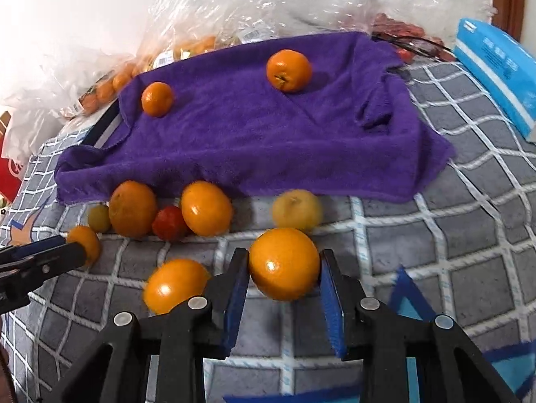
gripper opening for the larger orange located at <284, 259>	3 cm
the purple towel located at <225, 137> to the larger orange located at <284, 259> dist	14 cm
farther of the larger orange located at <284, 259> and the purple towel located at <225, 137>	The purple towel
